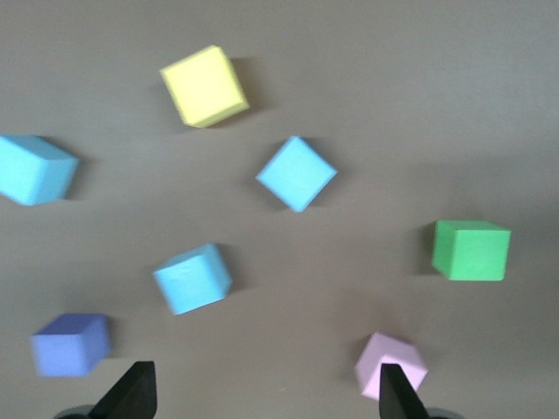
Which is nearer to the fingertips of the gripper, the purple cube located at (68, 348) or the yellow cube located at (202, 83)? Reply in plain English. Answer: My pick is the yellow cube.
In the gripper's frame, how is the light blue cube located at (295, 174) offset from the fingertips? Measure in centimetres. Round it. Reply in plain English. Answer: Shift 1 cm to the right, 11 cm up and 26 cm forward.
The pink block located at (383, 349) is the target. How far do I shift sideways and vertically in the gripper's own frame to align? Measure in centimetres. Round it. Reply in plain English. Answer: The sideways and vertical offset from the gripper's axis to the pink block located at (383, 349) is 13 cm to the right and 11 cm down.
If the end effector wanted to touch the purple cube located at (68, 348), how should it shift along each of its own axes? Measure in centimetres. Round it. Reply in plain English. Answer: In the end effector's own frame, reaching the purple cube located at (68, 348) takes a move of 27 cm to the left, 10 cm down and 30 cm forward.
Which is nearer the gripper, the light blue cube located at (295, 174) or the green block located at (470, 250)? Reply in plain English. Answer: the light blue cube
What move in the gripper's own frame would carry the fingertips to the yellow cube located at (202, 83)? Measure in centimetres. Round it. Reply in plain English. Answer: Measured from the fingertips in the gripper frame, the yellow cube located at (202, 83) lies 8 cm to the left, 20 cm up and 25 cm forward.
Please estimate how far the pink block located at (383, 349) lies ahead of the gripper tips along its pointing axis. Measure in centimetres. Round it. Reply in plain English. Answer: About 31 cm.
